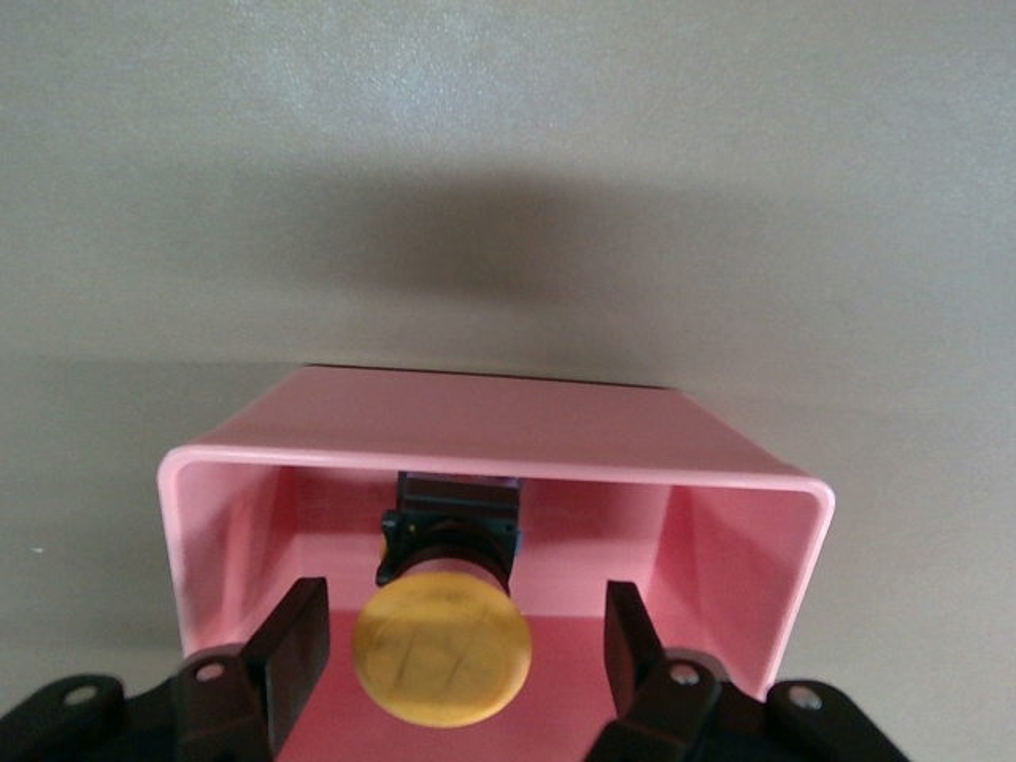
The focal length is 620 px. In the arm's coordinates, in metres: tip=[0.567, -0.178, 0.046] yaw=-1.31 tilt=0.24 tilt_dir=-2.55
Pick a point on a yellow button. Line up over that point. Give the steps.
Yellow button: at (442, 654)
Going straight down, the gripper lands at: (471, 607)
Gap right in the image ~ -0.006 m
Gap up in the image ~ 0.016 m (measured parallel to the ground, though from here the point appears below the landing spot)
Image right, in the arm's axes = (cos(yaw), sin(yaw)) = (cos(-1.31), sin(-1.31)) = (0.258, -0.966)
Image up, in the arm's axes = (-sin(yaw), cos(yaw)) = (0.966, 0.258)
Move = gap right * image right + gap up * image up = -0.006 * (0.258, -0.966) + 0.016 * (0.966, 0.258) = (0.014, 0.010) m
Target = tip + move = (0.567, -0.178) + (0.014, 0.010) = (0.581, -0.168) m
Distance to move = sqrt(0.014**2 + 0.010**2) = 0.017 m
Lined up before the move (within 0.02 m)? 0.017 < 0.02, so yes
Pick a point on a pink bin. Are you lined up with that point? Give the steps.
Pink bin: at (478, 461)
Going straight down, the gripper lands at: (471, 607)
Gap right in the image ~ 0.003 m
Gap up in the image ~ 0.054 m
Image right, in the arm's axes = (cos(yaw), sin(yaw)) = (cos(-1.31), sin(-1.31)) = (0.258, -0.966)
Image up, in the arm's axes = (-sin(yaw), cos(yaw)) = (0.966, 0.258)
Move = gap right * image right + gap up * image up = 0.003 * (0.258, -0.966) + 0.054 * (0.966, 0.258) = (0.053, 0.011) m
Target = tip + move = (0.567, -0.178) + (0.053, 0.011) = (0.620, -0.167) m
Distance to move = sqrt(0.053**2 + 0.011**2) = 0.054 m
Lined up (within 0.02 m)? 0.054 >= 0.02, so no
